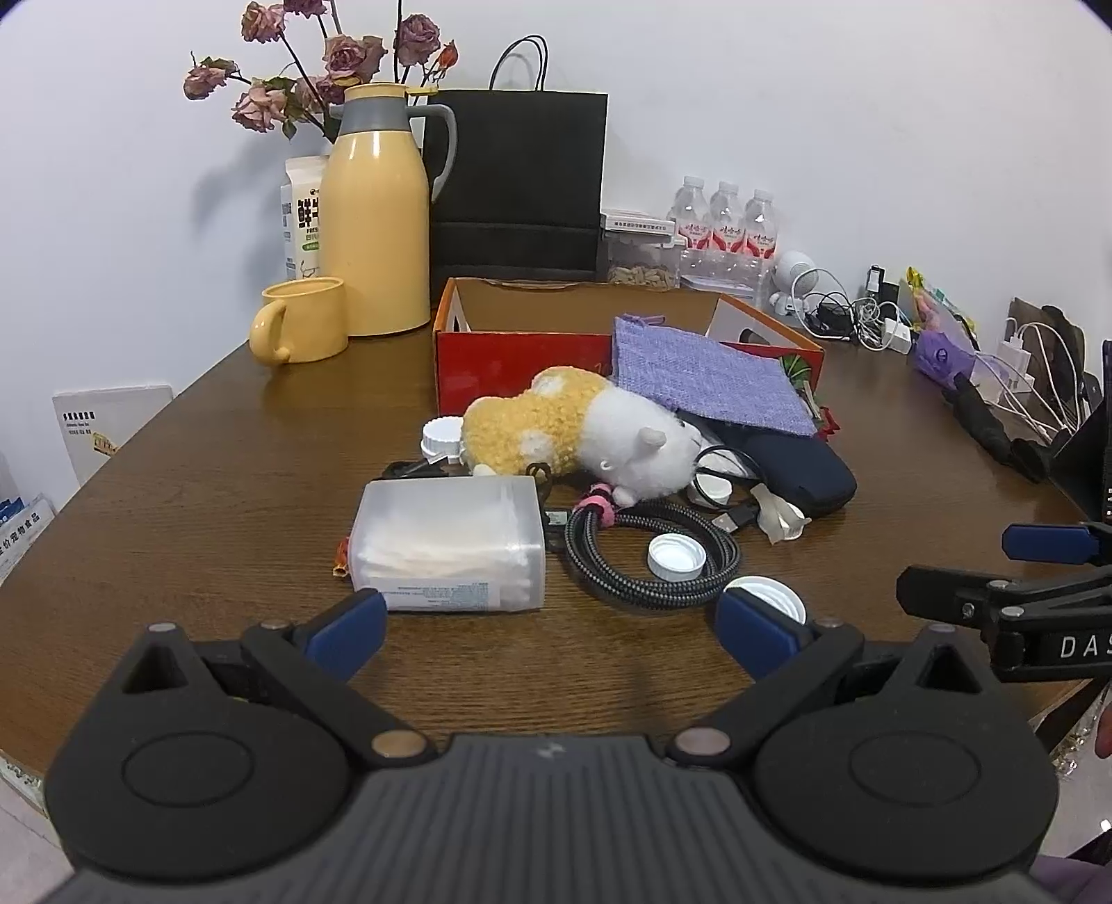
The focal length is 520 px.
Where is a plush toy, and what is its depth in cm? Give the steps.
Location: (573, 418)
Edges: (468, 408), (694, 459)
Apparent size = sqrt((694 - 468)^2 + (459 - 408)^2) = 232 px
Real size ≈ 13.1 cm
Distance = focal length * real size / apparent size = 520 * 13.1 / 232 = 29.4 cm
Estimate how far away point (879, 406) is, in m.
0.51
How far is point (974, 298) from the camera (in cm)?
84.6
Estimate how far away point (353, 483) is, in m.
0.31
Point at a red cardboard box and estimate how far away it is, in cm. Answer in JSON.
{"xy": [530, 340], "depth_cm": 36.4}
